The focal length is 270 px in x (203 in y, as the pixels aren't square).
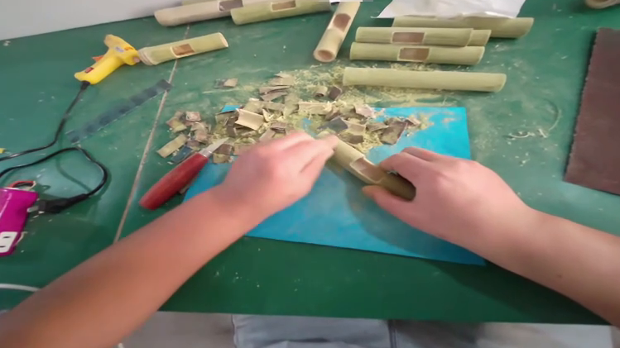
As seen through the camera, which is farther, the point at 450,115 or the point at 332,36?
the point at 332,36

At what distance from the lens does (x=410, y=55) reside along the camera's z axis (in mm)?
332

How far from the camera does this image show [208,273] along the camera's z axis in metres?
0.278

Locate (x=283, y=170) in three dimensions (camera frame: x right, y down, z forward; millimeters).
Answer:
(-22, -4, 221)

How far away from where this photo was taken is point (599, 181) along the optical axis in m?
0.253

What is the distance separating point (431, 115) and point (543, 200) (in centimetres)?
14.8

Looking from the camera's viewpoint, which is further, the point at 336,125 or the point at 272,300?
the point at 336,125

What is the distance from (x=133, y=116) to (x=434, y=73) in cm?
40.9

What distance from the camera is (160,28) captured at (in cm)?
45.2

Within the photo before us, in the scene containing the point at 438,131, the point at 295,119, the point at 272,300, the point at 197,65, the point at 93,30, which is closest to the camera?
the point at 272,300

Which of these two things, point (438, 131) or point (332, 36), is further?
point (332, 36)

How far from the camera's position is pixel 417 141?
293 mm

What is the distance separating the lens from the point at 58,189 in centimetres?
35.3

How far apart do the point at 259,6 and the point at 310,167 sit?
0.386 m

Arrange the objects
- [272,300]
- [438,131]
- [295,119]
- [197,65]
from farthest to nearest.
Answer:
[197,65]
[295,119]
[438,131]
[272,300]

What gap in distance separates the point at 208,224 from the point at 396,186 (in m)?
0.170

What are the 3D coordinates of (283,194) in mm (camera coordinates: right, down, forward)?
(-23, 23, 238)

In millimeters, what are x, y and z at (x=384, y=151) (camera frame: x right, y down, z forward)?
(81, -34, 295)

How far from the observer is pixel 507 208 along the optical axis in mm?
196

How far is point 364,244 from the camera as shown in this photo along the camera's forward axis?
26.2 cm

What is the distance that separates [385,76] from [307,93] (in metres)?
0.099

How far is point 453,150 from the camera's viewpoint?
27.9cm

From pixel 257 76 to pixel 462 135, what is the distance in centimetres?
28.5
